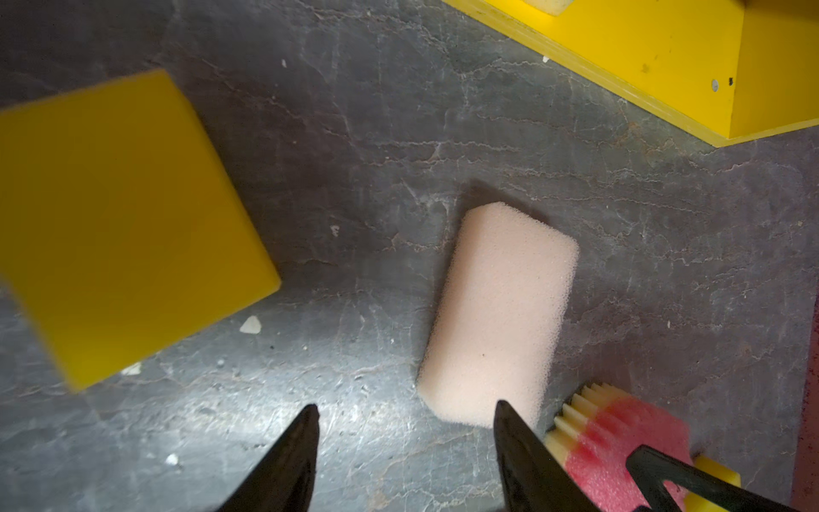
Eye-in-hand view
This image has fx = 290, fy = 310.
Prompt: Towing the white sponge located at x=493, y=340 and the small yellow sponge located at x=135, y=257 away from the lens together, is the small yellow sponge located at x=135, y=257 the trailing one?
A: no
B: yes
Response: B

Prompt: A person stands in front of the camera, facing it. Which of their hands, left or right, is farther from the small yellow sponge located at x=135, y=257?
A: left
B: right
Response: A

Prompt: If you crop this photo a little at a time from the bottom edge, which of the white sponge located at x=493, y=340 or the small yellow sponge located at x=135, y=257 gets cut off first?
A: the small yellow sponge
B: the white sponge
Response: B

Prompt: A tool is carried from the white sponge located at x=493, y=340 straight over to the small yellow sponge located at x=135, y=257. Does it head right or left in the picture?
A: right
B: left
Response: B

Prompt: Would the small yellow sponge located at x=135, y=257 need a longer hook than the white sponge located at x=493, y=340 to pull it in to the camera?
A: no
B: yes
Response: A

